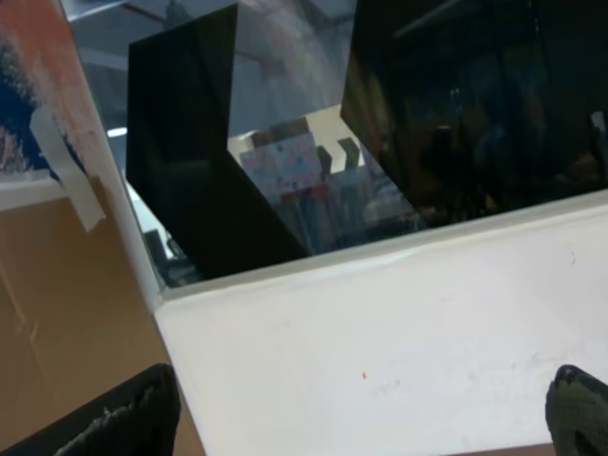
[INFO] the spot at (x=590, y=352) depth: 0.632 meters
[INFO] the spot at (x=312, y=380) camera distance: 0.786 meters
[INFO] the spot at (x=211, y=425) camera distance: 0.873 meters
